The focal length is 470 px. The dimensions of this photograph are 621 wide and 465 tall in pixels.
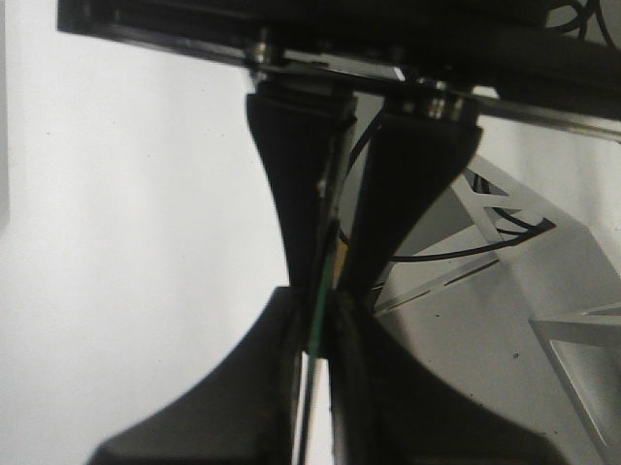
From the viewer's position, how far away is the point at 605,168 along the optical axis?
410 millimetres

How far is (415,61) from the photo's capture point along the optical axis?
0.321ft

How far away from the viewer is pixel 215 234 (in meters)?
0.311

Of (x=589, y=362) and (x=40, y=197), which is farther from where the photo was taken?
(x=589, y=362)

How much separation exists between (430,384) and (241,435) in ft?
0.105

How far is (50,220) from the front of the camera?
303 millimetres

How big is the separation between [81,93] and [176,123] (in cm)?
7.3

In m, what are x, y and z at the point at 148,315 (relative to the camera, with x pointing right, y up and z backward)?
(-0.096, -0.062, -0.283)

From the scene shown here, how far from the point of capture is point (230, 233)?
31.3 cm

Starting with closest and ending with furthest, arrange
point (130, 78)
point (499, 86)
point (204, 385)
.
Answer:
1. point (204, 385)
2. point (499, 86)
3. point (130, 78)

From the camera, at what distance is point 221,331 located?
0.928 feet

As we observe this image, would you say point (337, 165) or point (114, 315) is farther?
point (114, 315)

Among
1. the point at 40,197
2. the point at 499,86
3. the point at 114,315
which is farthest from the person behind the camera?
the point at 40,197

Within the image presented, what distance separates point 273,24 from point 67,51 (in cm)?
33.2

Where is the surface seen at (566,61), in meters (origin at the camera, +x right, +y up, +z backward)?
(0.051, 0.030, -0.096)

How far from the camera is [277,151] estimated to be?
111 mm

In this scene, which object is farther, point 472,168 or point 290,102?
point 472,168

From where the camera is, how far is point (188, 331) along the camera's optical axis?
0.281m

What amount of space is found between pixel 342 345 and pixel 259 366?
0.020m

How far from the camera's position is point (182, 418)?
6.4 cm

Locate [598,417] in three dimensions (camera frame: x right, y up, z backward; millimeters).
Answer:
(293, -211, -490)

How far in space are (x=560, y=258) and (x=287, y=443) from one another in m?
0.448

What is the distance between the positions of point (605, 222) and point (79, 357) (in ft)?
1.310
